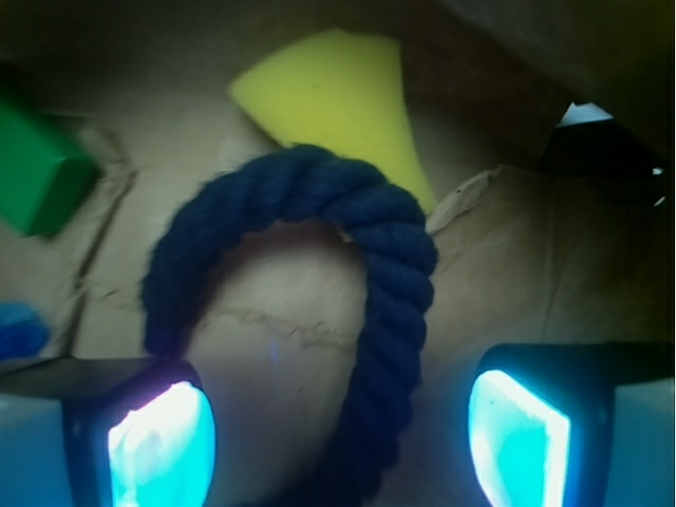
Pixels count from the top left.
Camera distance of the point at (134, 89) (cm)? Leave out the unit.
11.4
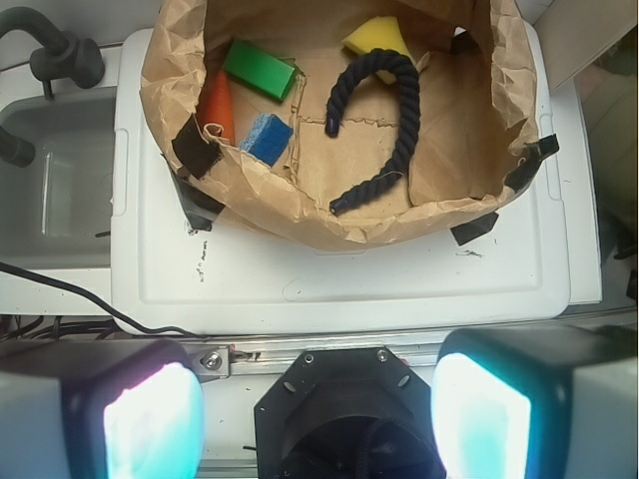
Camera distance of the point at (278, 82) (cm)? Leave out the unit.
28.8
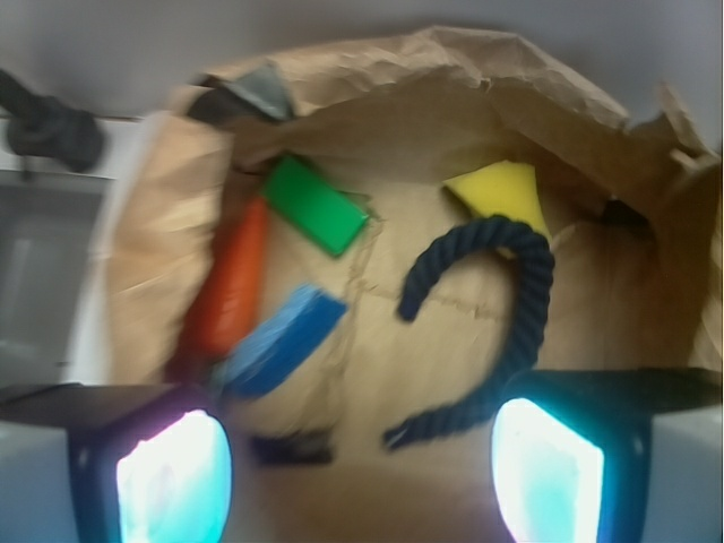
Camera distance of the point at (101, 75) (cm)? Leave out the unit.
23.3
